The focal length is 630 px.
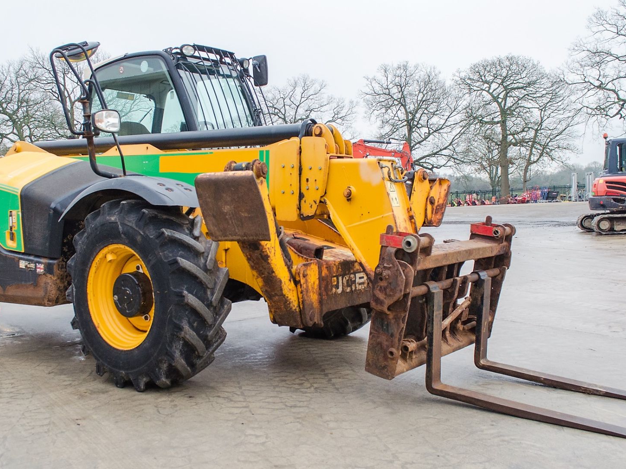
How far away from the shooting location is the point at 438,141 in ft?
133

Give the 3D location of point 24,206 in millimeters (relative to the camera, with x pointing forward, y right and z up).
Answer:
(4598, -2160, 213)

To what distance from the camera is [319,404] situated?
372 cm

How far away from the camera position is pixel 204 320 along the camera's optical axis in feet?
11.9

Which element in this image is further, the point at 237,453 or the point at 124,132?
the point at 124,132

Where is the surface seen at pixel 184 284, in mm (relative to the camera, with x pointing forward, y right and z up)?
(3624, -747, -293)

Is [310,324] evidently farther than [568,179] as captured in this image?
No

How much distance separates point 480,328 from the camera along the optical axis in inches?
170

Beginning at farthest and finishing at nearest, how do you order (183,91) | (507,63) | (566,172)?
(566,172) > (507,63) > (183,91)

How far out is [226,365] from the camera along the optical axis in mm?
4613

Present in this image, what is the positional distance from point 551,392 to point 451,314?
0.77m

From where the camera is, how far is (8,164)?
201 inches

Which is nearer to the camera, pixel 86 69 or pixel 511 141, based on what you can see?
pixel 86 69

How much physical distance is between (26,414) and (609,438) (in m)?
3.12

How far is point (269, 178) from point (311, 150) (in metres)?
0.38

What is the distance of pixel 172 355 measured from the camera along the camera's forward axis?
3.65 meters

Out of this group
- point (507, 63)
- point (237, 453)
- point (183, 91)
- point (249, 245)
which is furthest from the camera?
point (507, 63)

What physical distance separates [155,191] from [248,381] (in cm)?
142

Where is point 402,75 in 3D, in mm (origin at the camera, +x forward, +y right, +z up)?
(41514, 5774, 10389)

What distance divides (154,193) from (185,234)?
1.03ft

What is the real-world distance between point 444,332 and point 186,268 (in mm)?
1769

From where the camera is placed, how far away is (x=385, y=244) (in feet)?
11.6

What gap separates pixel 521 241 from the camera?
16042 millimetres
